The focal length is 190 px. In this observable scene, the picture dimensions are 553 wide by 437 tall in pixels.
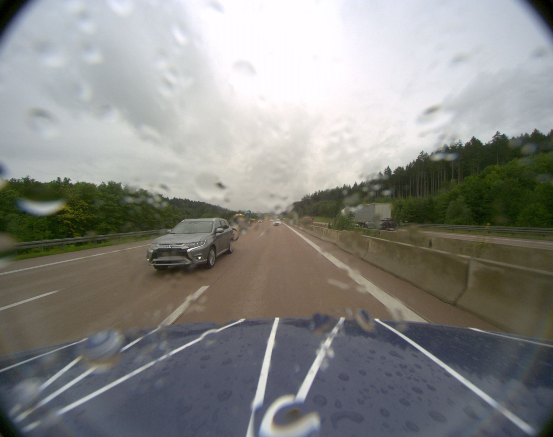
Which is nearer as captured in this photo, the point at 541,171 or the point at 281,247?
the point at 281,247

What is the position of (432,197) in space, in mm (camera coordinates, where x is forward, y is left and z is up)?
(54841, -43908, 6648)

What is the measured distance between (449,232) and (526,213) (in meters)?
13.8

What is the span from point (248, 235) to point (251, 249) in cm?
925

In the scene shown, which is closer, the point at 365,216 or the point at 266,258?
the point at 266,258

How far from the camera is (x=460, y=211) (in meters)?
40.8

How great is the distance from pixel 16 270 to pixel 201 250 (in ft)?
26.6

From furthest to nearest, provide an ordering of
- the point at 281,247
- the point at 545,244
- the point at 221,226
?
the point at 545,244, the point at 281,247, the point at 221,226

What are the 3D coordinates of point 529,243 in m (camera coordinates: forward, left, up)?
(13.46, -17.46, -1.58)

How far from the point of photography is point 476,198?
135 ft

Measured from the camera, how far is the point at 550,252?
31.3 ft

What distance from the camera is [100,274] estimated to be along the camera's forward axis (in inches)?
254

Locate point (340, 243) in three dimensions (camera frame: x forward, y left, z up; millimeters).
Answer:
(9563, -3107, -1145)

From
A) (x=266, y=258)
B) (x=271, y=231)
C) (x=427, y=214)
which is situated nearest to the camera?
(x=266, y=258)

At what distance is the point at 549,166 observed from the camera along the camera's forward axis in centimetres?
3670

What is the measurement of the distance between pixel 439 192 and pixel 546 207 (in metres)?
42.3

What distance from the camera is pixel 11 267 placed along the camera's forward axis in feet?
26.8

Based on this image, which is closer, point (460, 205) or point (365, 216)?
point (365, 216)

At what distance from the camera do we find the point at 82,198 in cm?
4126

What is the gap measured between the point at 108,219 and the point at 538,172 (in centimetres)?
8922

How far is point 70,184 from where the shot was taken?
1672 inches

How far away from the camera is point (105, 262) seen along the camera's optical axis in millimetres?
8383

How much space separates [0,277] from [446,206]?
6223 centimetres
